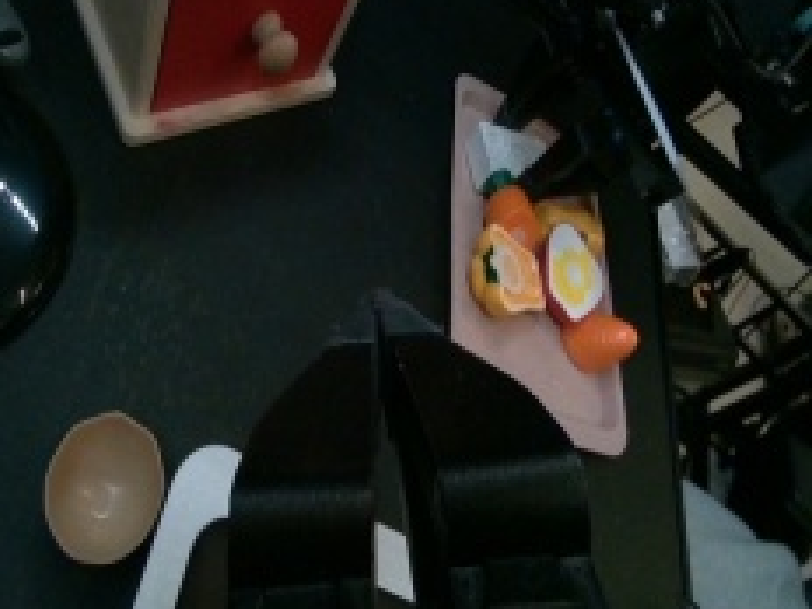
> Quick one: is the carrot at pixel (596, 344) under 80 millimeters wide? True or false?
true
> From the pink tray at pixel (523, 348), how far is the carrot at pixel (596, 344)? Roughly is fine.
around 55 millimeters
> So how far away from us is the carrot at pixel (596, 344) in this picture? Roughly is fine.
around 376 millimeters
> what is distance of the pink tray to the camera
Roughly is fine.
around 366 millimeters
